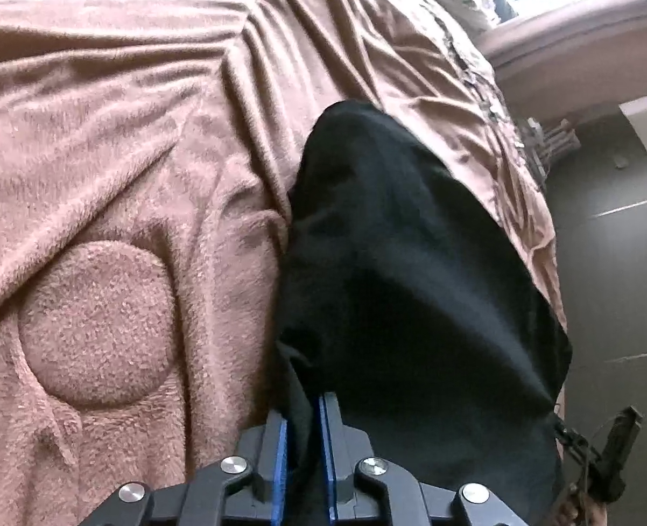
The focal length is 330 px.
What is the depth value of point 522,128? 1.222 m.
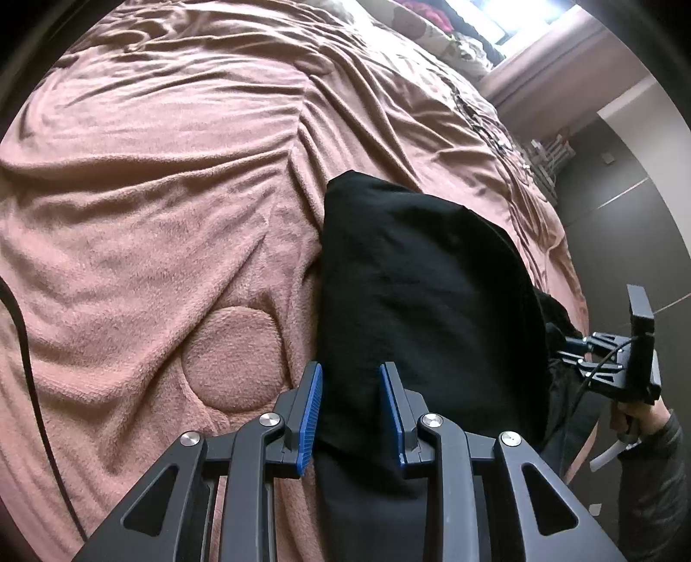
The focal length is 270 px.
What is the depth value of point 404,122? 0.294 m.
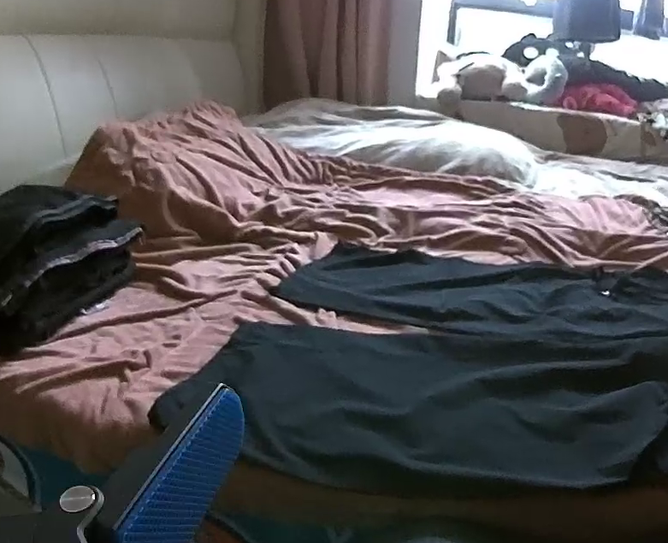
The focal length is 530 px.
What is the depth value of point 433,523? 0.363 m.
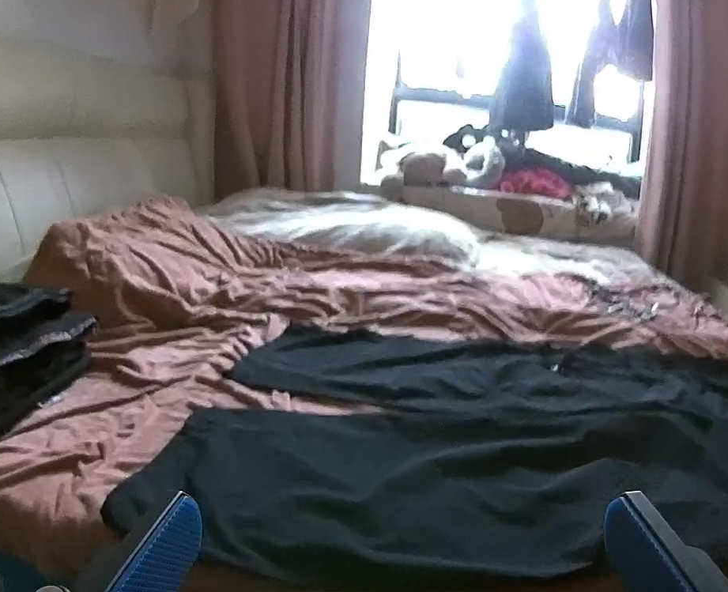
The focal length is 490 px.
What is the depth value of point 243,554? 0.312 m.
